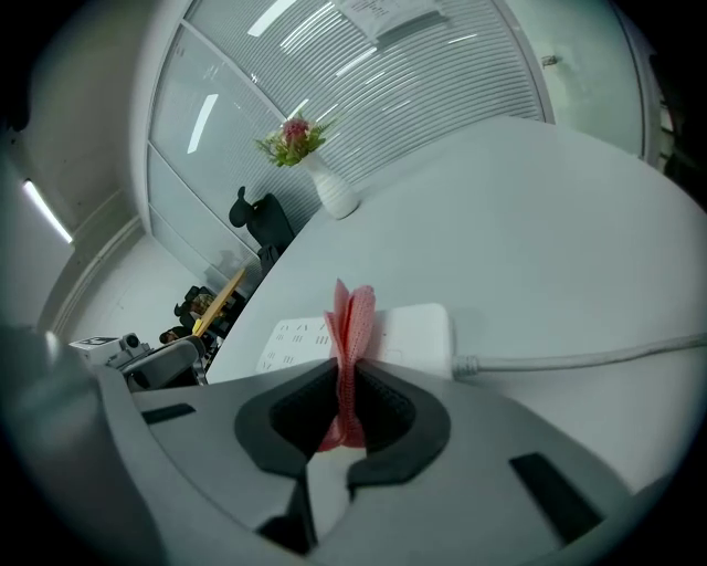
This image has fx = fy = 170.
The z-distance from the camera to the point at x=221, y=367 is 13.4 in.
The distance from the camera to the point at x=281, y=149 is 14.0 in.
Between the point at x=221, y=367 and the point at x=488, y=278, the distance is 22.1 in.
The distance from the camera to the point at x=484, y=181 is 8.3 in.
